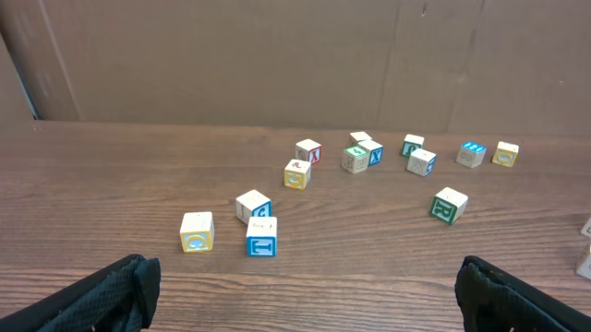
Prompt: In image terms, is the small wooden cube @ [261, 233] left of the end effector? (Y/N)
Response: Y

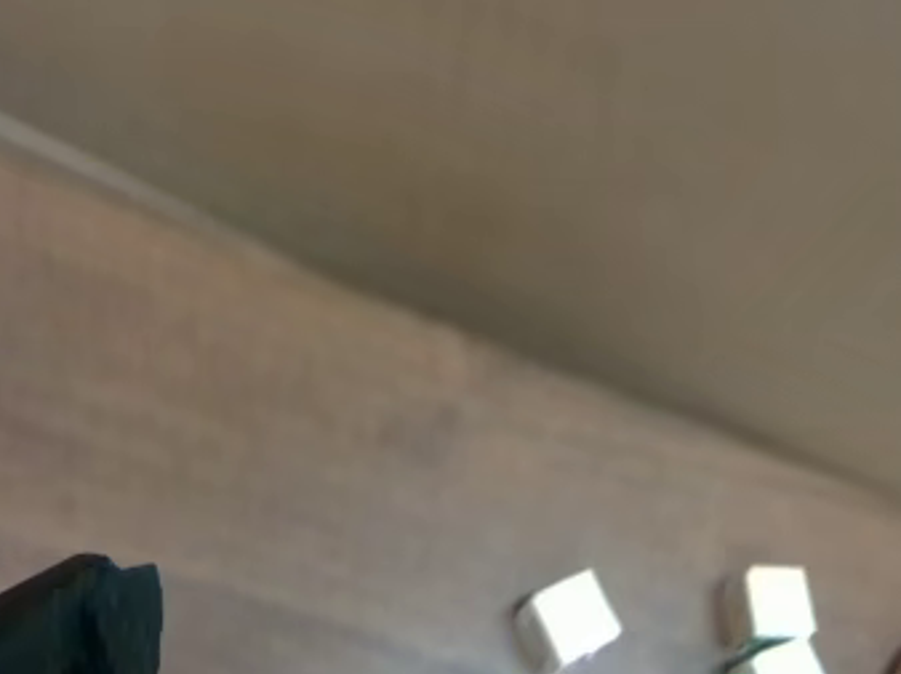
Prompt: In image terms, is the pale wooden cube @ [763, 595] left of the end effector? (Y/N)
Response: N

